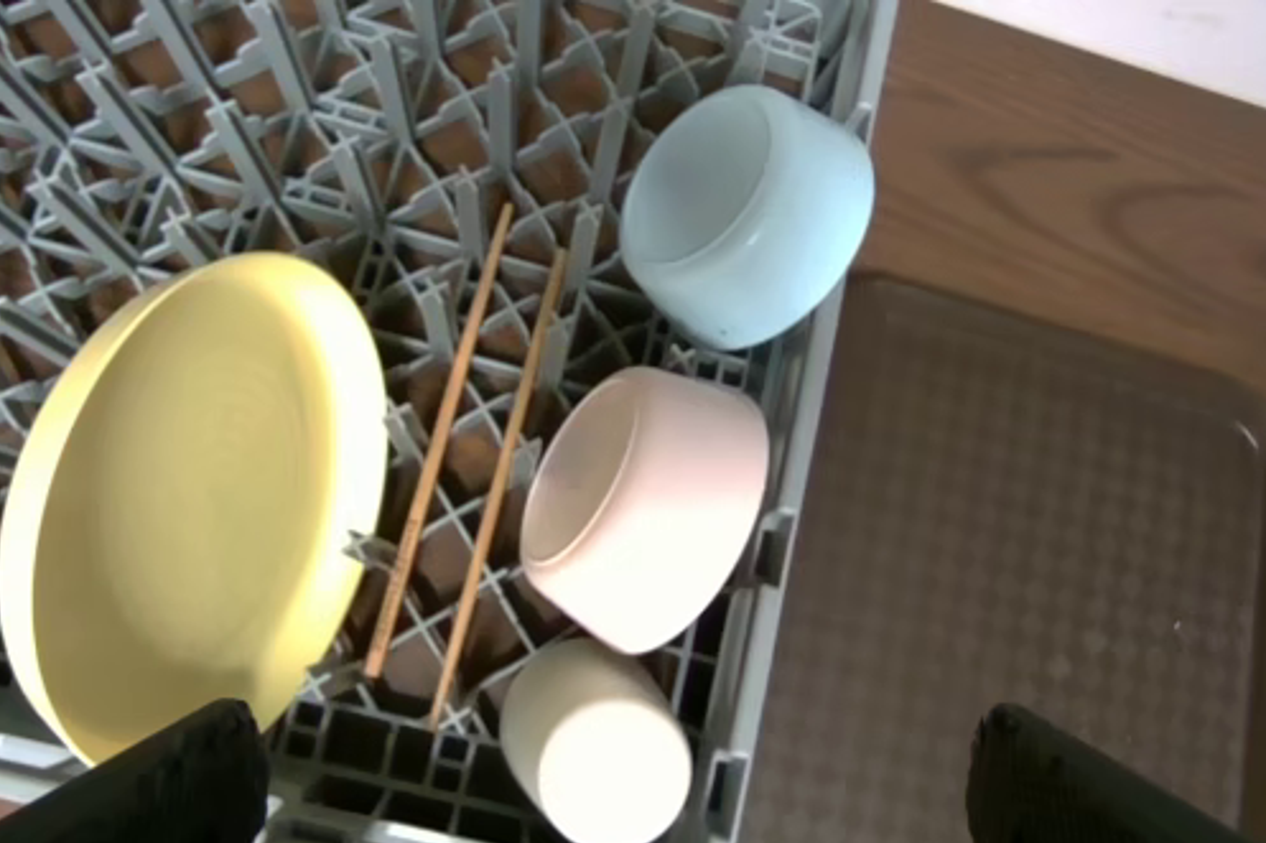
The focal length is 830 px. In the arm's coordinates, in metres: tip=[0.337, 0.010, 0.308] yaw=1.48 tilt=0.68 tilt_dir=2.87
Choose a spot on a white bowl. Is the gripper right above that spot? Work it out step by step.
White bowl: at (750, 187)
Where the gripper would land: (514, 665)
Gap right in the image: about 0.084 m
Gap up in the image: about 0.188 m
Image right, in the arm's axes = (cos(yaw), sin(yaw)) = (cos(1.48), sin(1.48)) = (0.091, 0.996)
Image up, in the arm's axes = (-sin(yaw), cos(yaw)) = (-0.996, 0.091)
Move = gap right * image right + gap up * image up = 0.084 * (0.091, 0.996) + 0.188 * (-0.996, 0.091) = (-0.180, 0.101) m
Target = tip + move = (0.337, 0.010) + (-0.180, 0.101) = (0.157, 0.111) m
Distance to move = sqrt((-0.180)^2 + 0.101^2) = 0.206 m
Lined up (within 0.02 m)? 0.206 >= 0.02, so no
